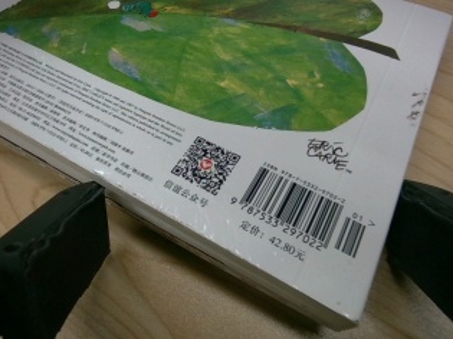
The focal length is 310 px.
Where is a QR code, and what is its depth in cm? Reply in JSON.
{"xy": [206, 164], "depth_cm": 8.2}
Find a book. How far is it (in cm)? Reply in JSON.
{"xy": [233, 108], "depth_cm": 9.1}
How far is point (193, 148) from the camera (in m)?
0.084
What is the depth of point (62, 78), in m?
0.098
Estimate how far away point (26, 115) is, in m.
0.092
